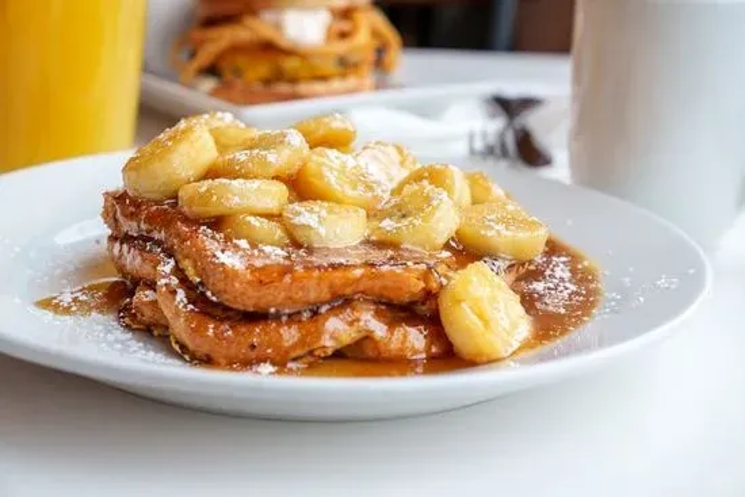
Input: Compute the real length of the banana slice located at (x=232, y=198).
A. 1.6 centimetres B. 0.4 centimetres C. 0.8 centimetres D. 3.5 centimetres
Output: D
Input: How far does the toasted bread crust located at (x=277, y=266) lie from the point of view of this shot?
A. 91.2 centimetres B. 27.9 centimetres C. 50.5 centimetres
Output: C
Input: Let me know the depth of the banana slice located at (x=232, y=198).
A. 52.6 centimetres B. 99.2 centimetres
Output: A
